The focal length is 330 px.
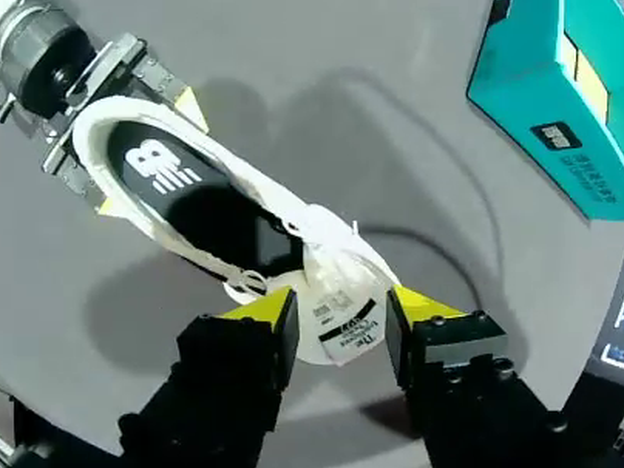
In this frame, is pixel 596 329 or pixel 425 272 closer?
pixel 425 272

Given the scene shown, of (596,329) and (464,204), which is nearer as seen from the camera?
(464,204)

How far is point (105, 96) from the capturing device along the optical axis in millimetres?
210

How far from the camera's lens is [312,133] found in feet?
0.98

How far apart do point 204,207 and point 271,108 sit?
11.3 centimetres

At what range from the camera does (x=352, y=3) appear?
28.9 centimetres

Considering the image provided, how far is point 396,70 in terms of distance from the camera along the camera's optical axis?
31.2 centimetres

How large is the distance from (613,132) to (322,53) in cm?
59.2

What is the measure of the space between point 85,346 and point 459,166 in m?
0.46

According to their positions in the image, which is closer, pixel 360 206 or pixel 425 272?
pixel 360 206

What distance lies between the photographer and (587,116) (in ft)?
0.76

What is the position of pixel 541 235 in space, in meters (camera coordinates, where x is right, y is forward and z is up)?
(0.336, 0.401, -0.018)

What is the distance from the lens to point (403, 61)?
0.31m

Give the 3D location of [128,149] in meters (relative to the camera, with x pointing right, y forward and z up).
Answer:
(-0.144, 0.220, 0.059)

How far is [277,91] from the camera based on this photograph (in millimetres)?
285

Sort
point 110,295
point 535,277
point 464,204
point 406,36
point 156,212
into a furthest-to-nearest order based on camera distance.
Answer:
point 535,277
point 464,204
point 406,36
point 110,295
point 156,212

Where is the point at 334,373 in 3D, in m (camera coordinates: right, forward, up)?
(0.021, 0.339, -0.155)

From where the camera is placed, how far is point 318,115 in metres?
0.30

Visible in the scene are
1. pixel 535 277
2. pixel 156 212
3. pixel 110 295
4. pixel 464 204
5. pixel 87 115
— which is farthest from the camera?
pixel 535 277

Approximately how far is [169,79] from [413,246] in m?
0.29

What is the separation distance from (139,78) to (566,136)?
1.463 ft

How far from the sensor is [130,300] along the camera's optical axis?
0.909 feet

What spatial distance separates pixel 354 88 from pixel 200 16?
0.18 m
